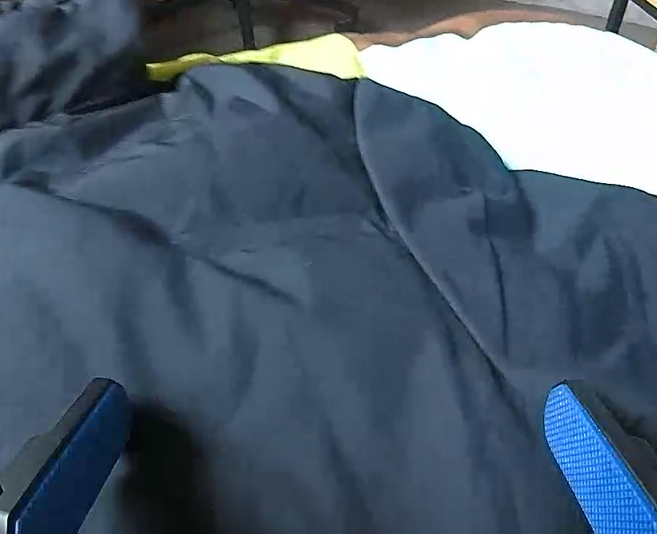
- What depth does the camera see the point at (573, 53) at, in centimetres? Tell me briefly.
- Roughly 23.3 cm.
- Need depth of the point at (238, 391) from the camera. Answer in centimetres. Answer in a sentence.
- Its depth is about 11.5 cm.
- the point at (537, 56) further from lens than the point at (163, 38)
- no
